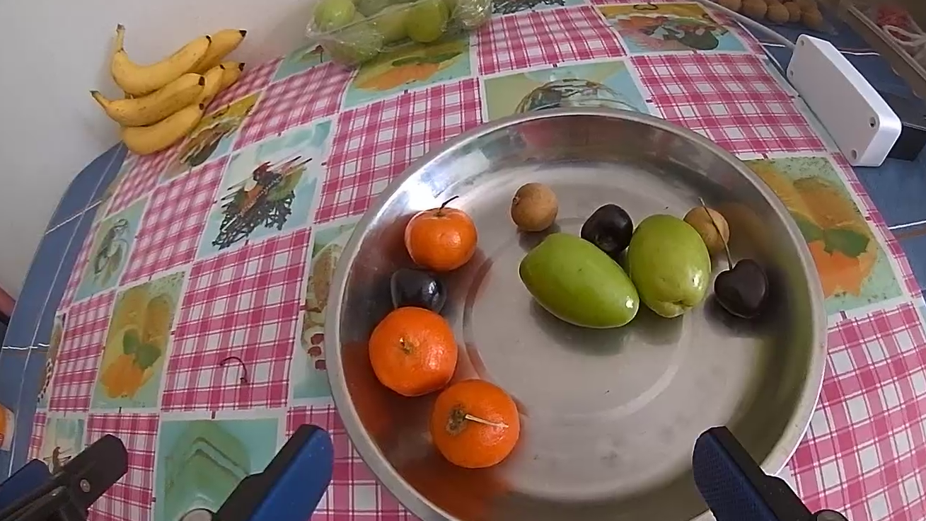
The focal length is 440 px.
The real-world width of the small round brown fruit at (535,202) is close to 2.5 centimetres.
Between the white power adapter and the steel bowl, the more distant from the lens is the white power adapter.
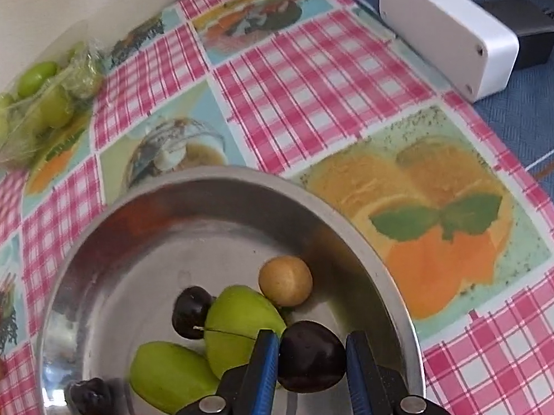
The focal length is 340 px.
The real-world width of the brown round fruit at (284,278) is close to 2.5 centimetres.
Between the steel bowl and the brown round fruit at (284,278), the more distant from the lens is the steel bowl.
